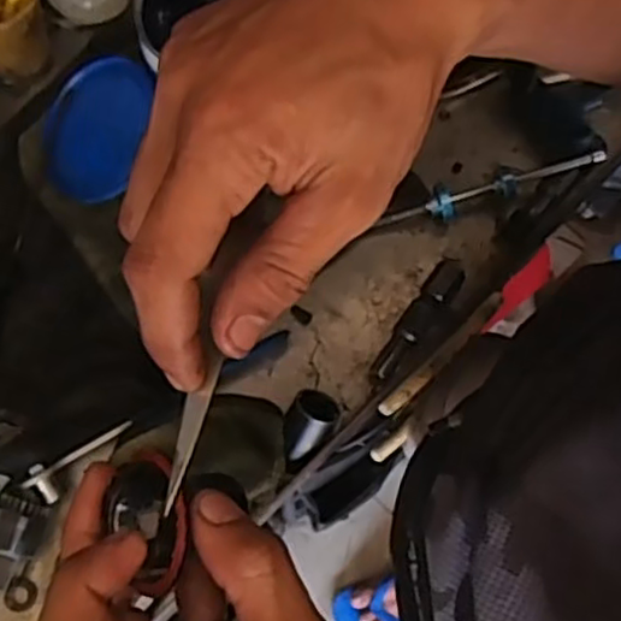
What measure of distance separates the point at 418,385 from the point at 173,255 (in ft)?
1.46

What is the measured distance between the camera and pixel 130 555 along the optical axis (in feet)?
0.81

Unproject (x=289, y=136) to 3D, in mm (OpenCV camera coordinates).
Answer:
(-6, -50, 235)

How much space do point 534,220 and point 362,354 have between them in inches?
6.07

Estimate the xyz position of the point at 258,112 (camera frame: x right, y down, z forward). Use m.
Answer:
(-0.015, -0.056, 0.230)

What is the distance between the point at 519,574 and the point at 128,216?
264mm

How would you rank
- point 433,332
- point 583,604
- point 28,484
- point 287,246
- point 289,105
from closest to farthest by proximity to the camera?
point 289,105 < point 287,246 < point 583,604 < point 28,484 < point 433,332

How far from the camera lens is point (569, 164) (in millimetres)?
575

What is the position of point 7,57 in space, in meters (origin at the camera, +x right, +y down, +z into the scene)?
(-0.213, -0.178, 0.574)

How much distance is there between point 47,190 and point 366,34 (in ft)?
1.33

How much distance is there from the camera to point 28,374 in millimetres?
543

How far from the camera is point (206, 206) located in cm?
23.4

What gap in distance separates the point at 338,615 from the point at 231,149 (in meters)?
1.18

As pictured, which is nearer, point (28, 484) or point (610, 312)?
point (610, 312)

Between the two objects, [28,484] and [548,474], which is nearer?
[548,474]

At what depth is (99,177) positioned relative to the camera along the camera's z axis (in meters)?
0.58

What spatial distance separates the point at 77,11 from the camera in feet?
2.05

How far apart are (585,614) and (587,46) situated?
238 millimetres

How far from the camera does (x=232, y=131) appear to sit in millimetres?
230

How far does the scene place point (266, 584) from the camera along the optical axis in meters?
0.25

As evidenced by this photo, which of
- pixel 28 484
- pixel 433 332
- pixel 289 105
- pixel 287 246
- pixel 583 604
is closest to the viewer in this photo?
pixel 289 105

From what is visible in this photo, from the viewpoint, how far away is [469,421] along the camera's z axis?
20.47 inches
